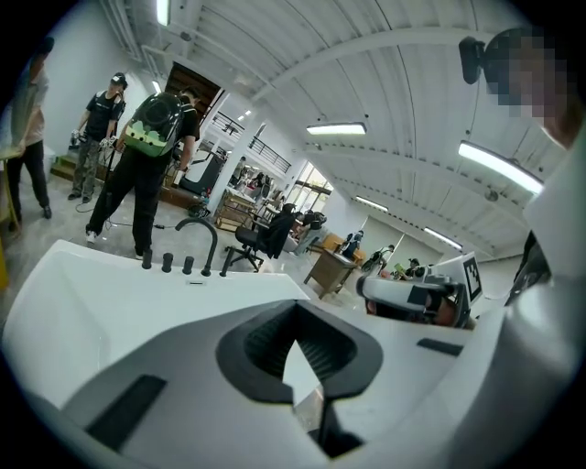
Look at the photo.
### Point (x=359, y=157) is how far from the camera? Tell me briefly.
About 2.34m from the camera.

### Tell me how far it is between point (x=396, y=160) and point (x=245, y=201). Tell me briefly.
It's about 2.93m.

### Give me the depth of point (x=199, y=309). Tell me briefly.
The depth is 0.48m.

